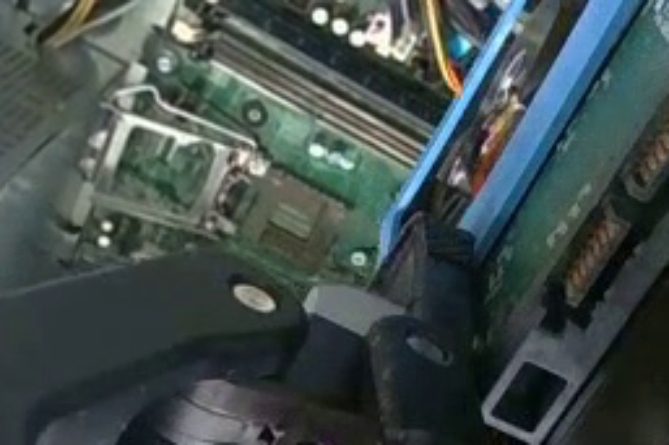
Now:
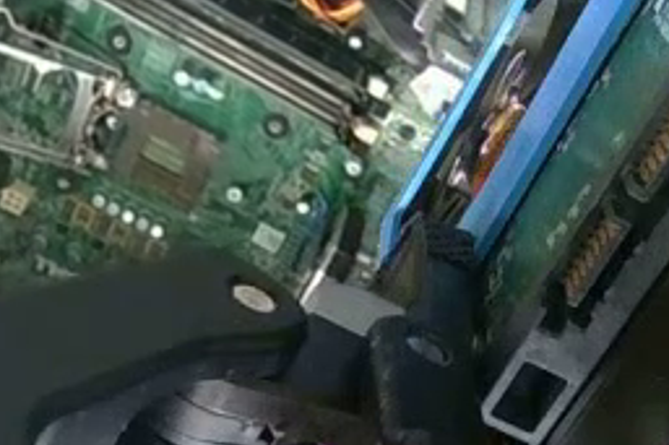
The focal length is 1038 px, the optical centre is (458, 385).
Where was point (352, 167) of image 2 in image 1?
hidden
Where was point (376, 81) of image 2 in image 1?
hidden
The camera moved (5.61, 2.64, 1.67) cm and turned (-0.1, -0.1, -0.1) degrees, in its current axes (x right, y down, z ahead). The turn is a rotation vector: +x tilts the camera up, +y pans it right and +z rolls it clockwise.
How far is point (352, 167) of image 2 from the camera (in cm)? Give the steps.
Match in image 1: hidden, so can't triangulate
Depth ≈ 46.8 cm
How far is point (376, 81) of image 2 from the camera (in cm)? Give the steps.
Match in image 1: hidden, so can't triangulate
Depth ≈ 42.7 cm
